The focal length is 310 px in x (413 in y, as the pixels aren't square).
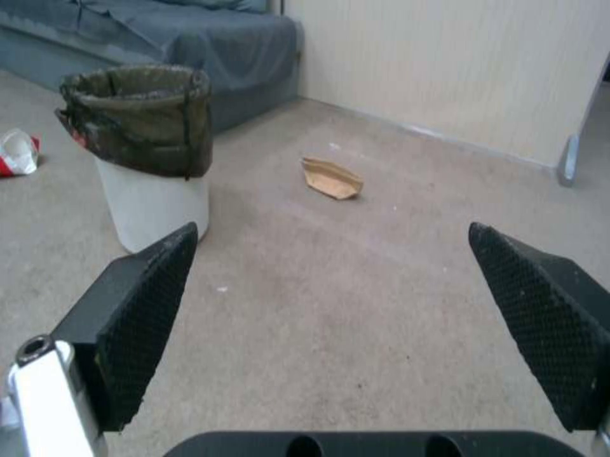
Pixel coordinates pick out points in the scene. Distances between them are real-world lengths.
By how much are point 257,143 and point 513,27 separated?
1.006m

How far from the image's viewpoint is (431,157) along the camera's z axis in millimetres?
1209

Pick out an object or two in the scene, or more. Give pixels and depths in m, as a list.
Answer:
- trash bin [147,153]: 0.533 m
- tan paper tray [331,179]: 0.935 m

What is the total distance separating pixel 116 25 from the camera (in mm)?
994

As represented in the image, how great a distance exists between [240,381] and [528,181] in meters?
1.177

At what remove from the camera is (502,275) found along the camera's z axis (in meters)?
0.102

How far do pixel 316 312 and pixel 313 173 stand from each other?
1.510ft

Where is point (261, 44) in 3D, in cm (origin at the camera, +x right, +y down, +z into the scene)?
(-17.8, -56.2, 123.6)

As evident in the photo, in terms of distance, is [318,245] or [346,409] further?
[318,245]

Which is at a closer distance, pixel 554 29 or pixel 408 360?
pixel 408 360

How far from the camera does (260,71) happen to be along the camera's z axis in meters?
1.262

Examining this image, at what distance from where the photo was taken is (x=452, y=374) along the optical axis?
0.498 metres

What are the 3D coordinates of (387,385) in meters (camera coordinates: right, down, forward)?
(0.124, 0.177, 0.471)

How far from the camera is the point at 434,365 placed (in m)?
0.505

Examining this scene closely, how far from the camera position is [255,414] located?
0.419 meters

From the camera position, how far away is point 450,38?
1244 millimetres

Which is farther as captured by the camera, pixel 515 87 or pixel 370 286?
pixel 515 87

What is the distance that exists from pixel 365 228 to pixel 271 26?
0.874 meters
